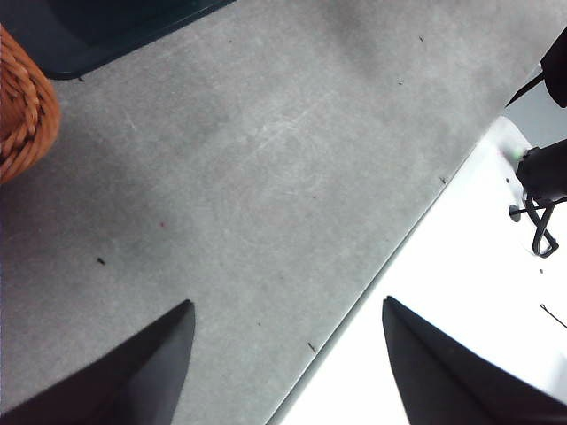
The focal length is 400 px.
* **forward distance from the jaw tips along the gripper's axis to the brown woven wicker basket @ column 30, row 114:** 9.4 cm
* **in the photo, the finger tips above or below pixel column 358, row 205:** below
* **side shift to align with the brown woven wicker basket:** left: 12.6 cm
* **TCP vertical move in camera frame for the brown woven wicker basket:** up
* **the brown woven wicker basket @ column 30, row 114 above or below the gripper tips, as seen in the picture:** above
